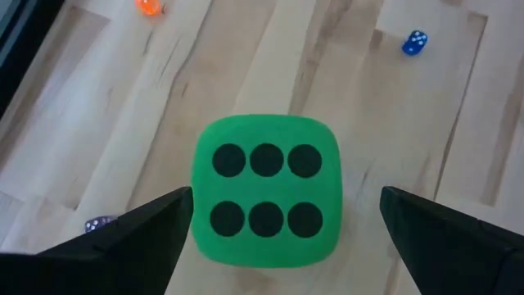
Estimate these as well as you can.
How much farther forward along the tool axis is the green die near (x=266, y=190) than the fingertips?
approx. 19 millimetres
